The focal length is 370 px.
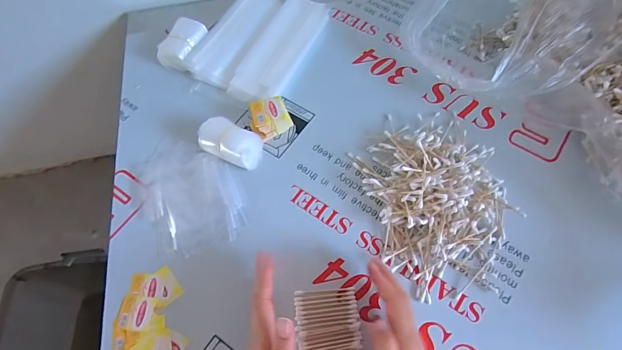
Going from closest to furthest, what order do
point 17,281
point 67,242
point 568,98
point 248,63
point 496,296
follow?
point 496,296 → point 568,98 → point 248,63 → point 17,281 → point 67,242

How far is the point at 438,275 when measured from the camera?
0.435 meters

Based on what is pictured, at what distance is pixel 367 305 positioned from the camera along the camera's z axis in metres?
0.431

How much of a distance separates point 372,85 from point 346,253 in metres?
0.263

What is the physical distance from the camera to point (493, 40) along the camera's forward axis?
566 mm

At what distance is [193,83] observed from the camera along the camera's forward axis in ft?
1.905

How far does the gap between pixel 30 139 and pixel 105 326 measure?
2.744ft

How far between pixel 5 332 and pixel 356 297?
693mm

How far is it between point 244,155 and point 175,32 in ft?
0.830

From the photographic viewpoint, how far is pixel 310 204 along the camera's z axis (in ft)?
1.598

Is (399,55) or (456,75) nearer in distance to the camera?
(456,75)

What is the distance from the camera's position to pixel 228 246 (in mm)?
469

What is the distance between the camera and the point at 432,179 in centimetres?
43.3

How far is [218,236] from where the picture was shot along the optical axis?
47.4 centimetres

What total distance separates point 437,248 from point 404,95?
0.242 metres

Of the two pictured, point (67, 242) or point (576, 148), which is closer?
point (576, 148)

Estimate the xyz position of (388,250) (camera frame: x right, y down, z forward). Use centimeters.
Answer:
(9.6, 9.3, 44.9)

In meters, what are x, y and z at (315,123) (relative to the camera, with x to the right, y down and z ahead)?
(0.007, -0.077, 0.539)

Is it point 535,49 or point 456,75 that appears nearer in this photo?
point 535,49

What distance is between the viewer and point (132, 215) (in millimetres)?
498

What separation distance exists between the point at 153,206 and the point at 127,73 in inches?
9.70

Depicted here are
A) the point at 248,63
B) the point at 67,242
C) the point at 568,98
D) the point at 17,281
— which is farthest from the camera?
the point at 67,242

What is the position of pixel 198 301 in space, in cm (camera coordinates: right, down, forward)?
(-13.5, 15.2, 44.7)
